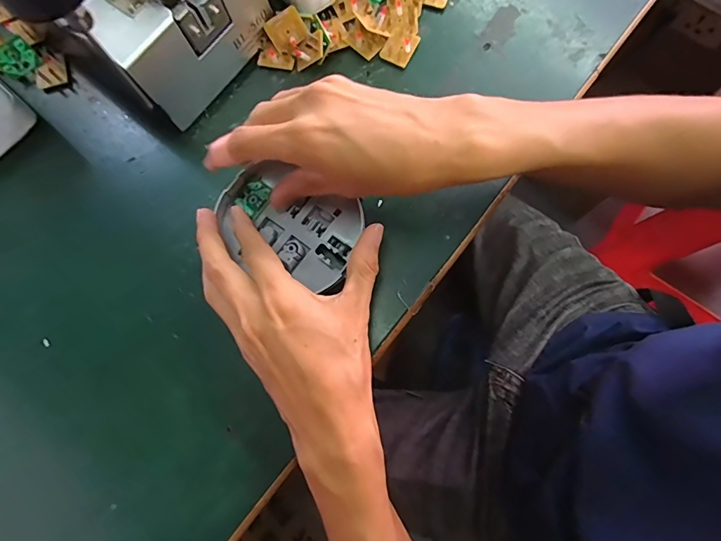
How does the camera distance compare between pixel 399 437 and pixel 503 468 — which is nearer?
pixel 503 468

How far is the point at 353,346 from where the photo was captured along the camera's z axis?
0.250 meters

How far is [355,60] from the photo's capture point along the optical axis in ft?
1.115

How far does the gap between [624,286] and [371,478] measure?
1.382ft

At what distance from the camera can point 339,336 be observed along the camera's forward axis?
246 mm

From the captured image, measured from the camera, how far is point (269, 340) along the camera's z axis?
243mm

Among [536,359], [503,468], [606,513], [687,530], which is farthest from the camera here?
[536,359]

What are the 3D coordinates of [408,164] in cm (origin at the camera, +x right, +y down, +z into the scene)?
(2.8, -6.0, 23.0)

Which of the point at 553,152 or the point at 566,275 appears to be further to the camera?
the point at 566,275

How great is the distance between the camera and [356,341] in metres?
0.253

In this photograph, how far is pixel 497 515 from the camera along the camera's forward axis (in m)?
0.422

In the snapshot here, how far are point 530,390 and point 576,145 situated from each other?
0.291 metres

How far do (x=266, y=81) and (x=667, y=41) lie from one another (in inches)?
26.88

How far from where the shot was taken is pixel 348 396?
0.794ft

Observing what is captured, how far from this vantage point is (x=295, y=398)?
0.243 meters

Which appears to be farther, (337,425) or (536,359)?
(536,359)

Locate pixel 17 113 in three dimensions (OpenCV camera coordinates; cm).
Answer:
(-25.6, -11.7, 32.6)

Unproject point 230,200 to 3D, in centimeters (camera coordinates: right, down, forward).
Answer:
(-9.4, -5.1, 30.5)

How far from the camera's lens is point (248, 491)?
0.267 metres

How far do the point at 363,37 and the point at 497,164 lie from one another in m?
0.183

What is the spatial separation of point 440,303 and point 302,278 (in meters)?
0.828

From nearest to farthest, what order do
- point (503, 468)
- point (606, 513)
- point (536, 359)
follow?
point (606, 513) → point (503, 468) → point (536, 359)

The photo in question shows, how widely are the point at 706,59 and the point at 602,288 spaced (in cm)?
47.2
